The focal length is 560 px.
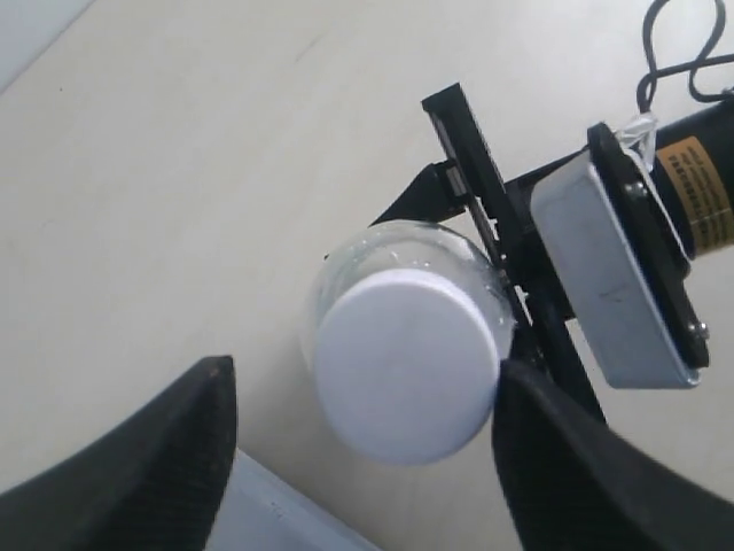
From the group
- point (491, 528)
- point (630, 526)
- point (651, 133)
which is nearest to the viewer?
point (630, 526)

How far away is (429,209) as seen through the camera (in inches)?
9.59

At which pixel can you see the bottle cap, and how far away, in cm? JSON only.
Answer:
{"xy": [404, 365], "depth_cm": 11.6}

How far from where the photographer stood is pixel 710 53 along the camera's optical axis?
400 mm

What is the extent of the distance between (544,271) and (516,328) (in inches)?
1.12

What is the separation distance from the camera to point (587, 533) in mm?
76

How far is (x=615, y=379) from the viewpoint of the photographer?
0.577 ft

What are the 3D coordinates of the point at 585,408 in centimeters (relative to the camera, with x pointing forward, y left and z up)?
(23.9, -9.3, -6.7)

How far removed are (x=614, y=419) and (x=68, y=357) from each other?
1.024ft

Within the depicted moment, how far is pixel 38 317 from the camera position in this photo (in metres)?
0.33

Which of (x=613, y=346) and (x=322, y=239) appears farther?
(x=322, y=239)

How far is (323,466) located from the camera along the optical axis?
31.2cm

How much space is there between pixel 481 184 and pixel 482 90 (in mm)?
166

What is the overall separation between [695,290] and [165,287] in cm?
32.1

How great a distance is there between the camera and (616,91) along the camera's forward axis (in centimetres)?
38.8

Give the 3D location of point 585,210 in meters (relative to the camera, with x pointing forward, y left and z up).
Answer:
(0.169, -0.066, 0.012)

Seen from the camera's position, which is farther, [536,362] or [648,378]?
[536,362]

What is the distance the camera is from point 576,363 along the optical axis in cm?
23.9
